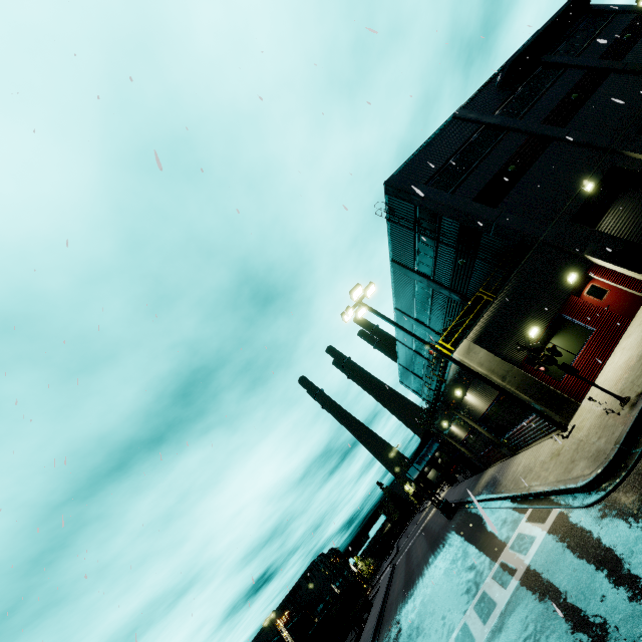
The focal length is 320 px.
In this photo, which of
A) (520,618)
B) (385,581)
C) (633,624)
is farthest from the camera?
(385,581)

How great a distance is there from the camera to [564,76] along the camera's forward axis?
22906 millimetres

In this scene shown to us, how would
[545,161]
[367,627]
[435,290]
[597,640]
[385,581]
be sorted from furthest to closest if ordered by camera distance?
1. [385,581]
2. [367,627]
3. [435,290]
4. [545,161]
5. [597,640]

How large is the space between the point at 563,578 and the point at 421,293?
2437 cm

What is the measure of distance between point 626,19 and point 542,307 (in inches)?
1087

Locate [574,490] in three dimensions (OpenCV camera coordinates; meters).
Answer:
(6.58, 4.39, 8.34)

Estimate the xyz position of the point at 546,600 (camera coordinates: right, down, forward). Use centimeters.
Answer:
(471, 584, 671)

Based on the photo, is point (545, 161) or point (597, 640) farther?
point (545, 161)

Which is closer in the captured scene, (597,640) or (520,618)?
(597,640)

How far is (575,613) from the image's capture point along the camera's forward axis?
564 centimetres

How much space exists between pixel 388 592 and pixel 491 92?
47.3 meters

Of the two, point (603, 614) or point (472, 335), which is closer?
point (603, 614)

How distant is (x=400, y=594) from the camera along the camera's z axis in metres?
25.9

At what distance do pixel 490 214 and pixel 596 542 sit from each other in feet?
53.3

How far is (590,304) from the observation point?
14594 millimetres

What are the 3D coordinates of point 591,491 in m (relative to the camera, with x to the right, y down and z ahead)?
(6.53, 4.11, 7.75)

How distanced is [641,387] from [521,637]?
6.66 m

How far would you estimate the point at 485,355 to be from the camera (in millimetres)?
14352

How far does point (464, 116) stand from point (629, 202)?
11829mm

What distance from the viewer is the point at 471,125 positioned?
74.1ft

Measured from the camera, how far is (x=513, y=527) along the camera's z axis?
11578mm

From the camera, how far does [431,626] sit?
41.9 feet

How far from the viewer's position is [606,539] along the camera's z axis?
6.19 metres
